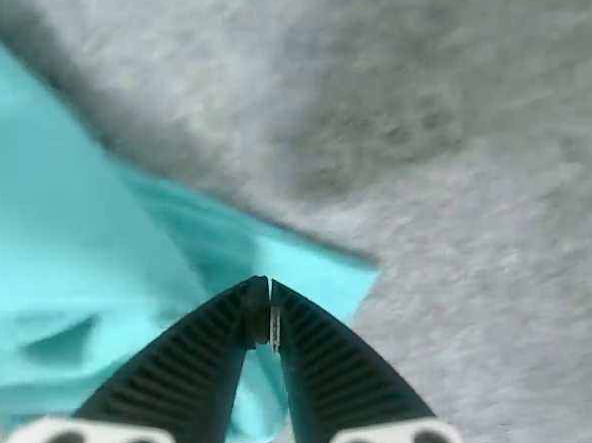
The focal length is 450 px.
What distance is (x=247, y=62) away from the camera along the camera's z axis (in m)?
0.129

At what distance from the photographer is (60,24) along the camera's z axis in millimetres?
126

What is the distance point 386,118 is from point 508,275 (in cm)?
7.3

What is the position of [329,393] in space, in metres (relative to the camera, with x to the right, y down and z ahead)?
(0.007, 0.034, 0.089)

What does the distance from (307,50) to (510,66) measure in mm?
58

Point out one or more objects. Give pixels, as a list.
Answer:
- teal shirt (59,237)

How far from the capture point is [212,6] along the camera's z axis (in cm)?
12.3

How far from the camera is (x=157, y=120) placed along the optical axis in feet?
0.449

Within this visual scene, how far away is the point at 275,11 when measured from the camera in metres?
0.123

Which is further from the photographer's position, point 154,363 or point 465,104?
point 465,104

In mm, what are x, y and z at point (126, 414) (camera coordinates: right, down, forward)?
(-30, 34, 80)

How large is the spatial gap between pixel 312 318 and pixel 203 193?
0.058 metres

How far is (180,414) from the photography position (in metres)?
0.083

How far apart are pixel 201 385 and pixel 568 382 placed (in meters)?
0.158

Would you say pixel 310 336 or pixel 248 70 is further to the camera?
pixel 248 70

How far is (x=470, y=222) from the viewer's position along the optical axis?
149mm

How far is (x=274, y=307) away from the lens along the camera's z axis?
12.4cm

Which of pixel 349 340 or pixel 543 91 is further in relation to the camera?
pixel 543 91
